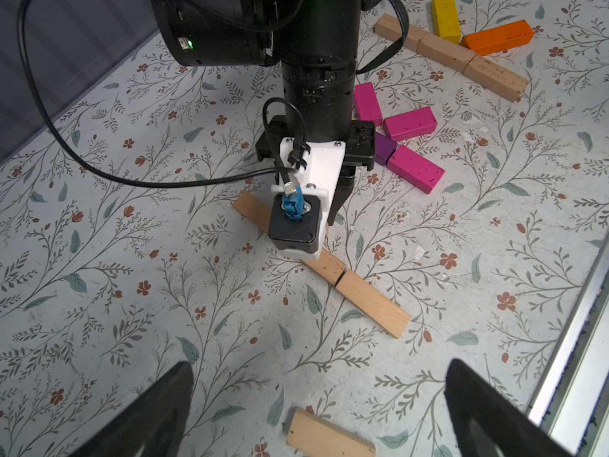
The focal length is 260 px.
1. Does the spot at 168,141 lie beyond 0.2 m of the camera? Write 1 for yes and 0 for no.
1
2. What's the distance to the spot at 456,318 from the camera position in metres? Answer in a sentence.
It's roughly 0.247 m from the lens.
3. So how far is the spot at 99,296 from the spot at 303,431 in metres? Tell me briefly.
Looks like 0.274 m.
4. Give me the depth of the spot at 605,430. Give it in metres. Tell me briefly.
0.202 m, roughly.
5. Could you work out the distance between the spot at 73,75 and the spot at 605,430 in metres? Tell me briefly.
Looks like 0.796 m.
